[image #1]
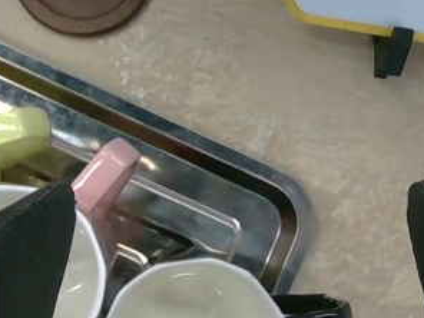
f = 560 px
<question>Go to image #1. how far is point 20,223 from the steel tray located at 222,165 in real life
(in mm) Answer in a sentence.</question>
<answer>The real-world distance between the steel tray located at 222,165 and point 20,223 is approximately 247 millimeters.</answer>
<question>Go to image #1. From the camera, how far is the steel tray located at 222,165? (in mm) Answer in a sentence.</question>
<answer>The range from the camera to the steel tray located at 222,165 is 361 millimeters.</answer>
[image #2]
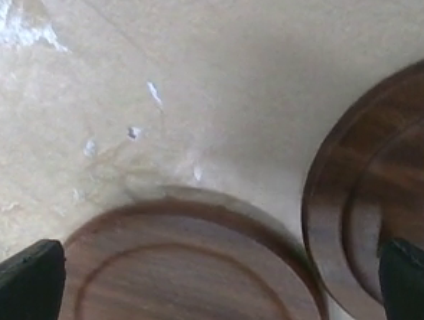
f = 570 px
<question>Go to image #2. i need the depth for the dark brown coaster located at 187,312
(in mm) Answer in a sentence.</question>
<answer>The z-distance from the camera to the dark brown coaster located at 187,312 is 172 millimeters.</answer>
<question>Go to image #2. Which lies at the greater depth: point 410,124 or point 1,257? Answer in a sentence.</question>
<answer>Between point 410,124 and point 1,257, the one lying at greater depth is point 1,257.</answer>
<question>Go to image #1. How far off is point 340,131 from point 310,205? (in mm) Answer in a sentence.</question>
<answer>A string stretched from point 310,205 to point 340,131 would measure 56 millimeters.</answer>
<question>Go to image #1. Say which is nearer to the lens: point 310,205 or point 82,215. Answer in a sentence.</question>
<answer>Checking point 310,205 against point 82,215, the one with less depth is point 82,215.</answer>
